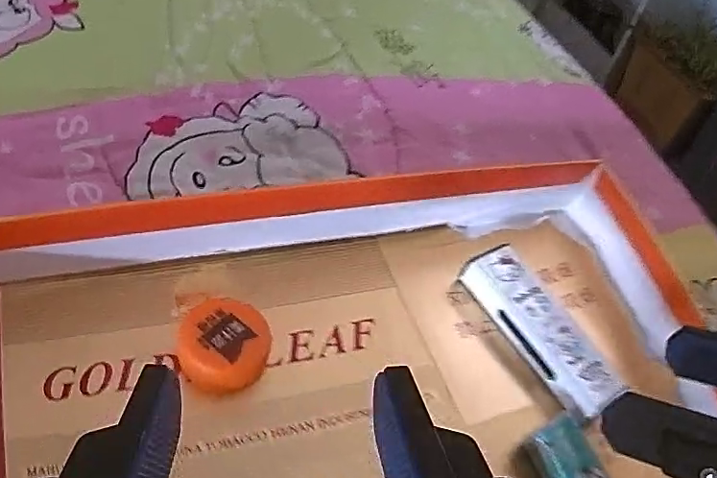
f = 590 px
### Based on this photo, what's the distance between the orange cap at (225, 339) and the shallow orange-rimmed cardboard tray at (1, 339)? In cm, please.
7.7 centimeters.

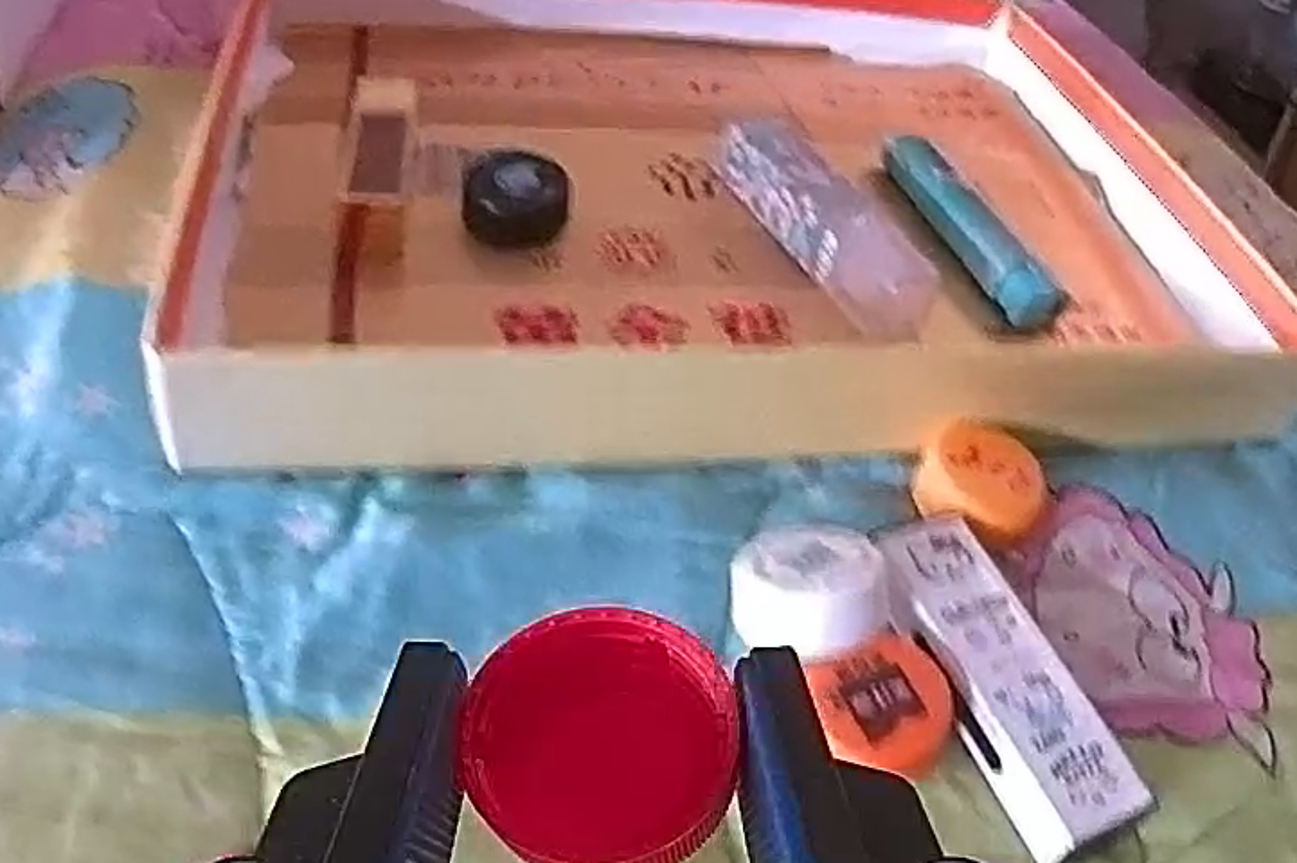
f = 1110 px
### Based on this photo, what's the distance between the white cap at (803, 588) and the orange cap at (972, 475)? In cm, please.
6.0 centimeters.

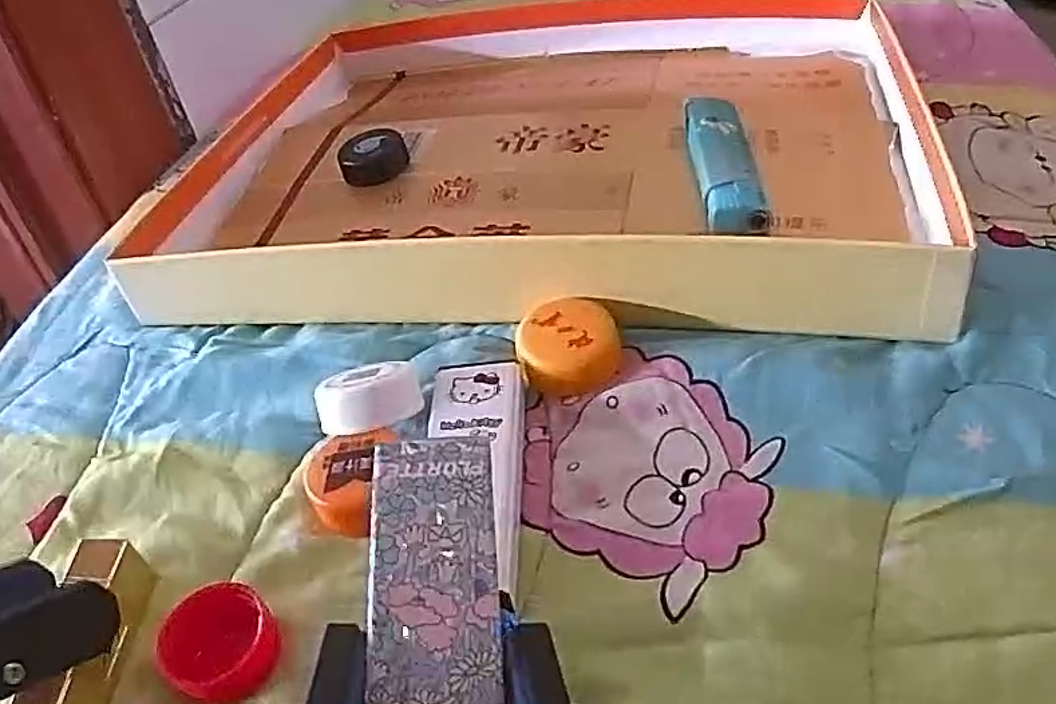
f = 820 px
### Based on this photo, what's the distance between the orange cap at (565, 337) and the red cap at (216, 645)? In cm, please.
12.7 centimeters.

